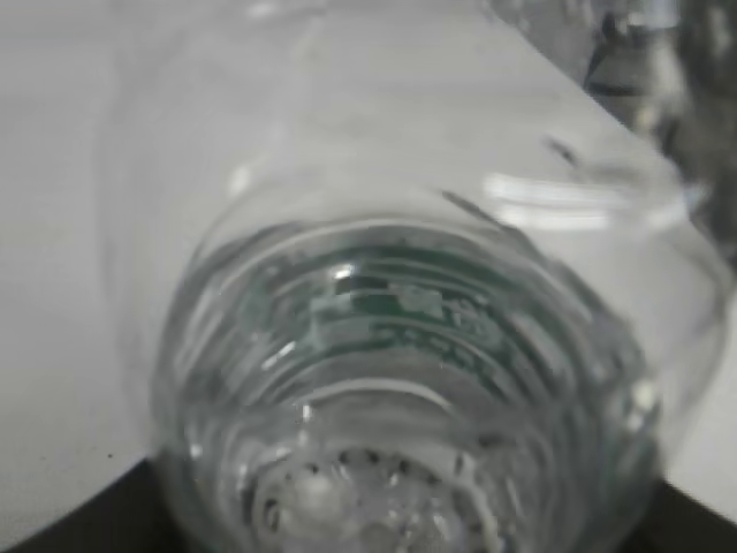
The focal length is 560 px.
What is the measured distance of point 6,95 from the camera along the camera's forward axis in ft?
0.913

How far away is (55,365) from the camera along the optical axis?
20.3 cm

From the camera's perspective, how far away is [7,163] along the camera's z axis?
255 mm

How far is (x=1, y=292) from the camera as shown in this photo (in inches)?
8.63

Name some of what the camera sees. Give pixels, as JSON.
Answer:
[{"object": "bottle", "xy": [403, 347]}]

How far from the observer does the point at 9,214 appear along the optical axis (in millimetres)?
240

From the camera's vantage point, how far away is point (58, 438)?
0.610ft
